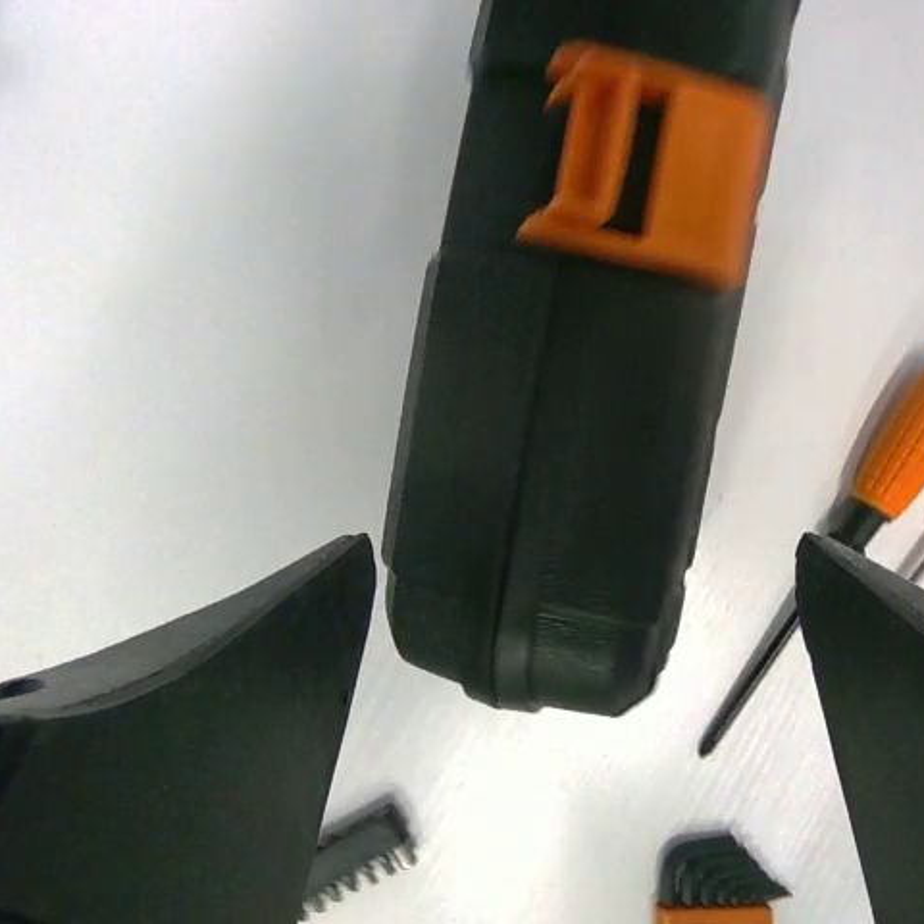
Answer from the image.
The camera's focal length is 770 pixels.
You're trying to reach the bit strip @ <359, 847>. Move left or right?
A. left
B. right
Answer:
A
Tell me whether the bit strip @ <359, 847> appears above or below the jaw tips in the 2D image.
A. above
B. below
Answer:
B
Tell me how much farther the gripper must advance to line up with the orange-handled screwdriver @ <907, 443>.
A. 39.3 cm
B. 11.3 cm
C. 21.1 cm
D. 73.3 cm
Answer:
B
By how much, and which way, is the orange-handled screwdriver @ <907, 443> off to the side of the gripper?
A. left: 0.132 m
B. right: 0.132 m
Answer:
B
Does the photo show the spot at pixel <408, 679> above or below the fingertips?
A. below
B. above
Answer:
A
